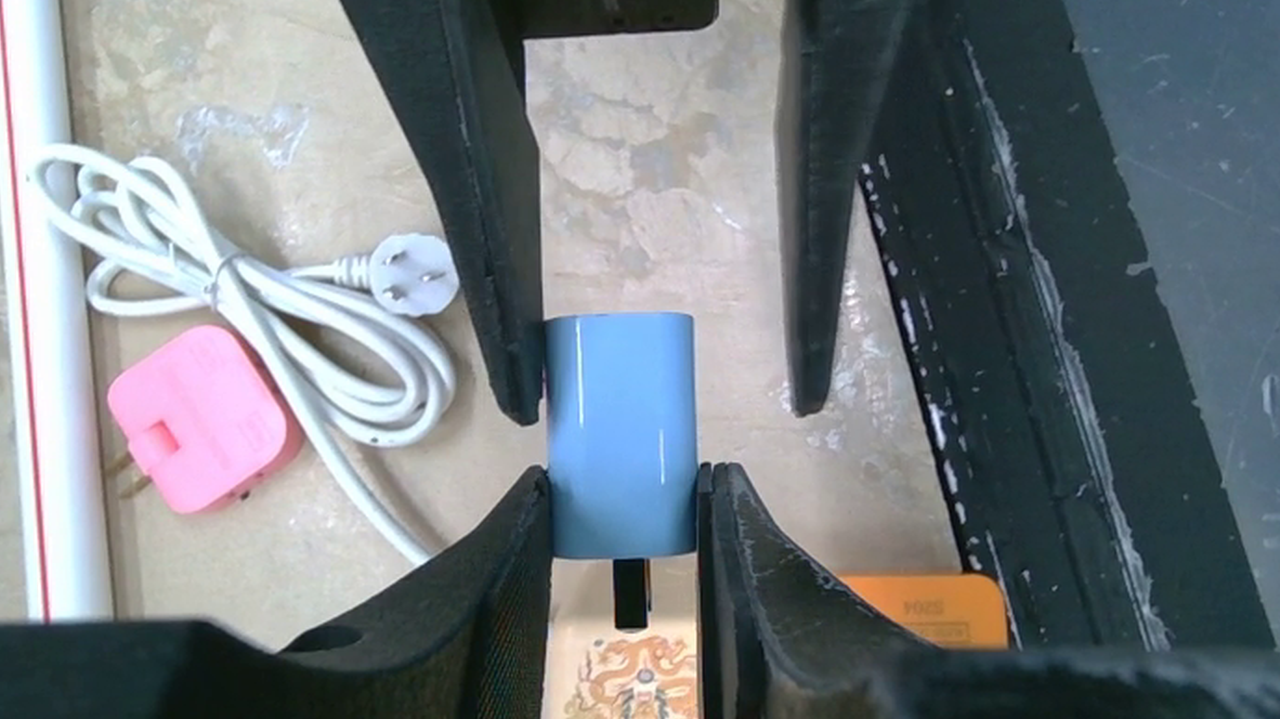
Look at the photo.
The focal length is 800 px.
Teleop here, how wide is the pink adapter so I can set the jaws? No need to be exact. Spell it out.
Six centimetres
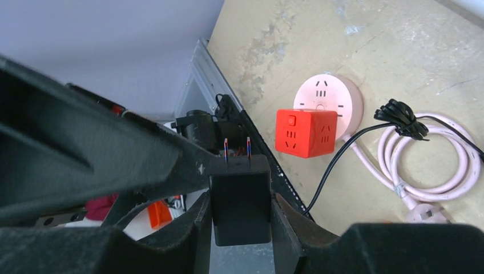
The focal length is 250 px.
Teleop here, how wide is the red cube socket so I can set the jaws? No need to be exact. Spell it out.
Eight centimetres
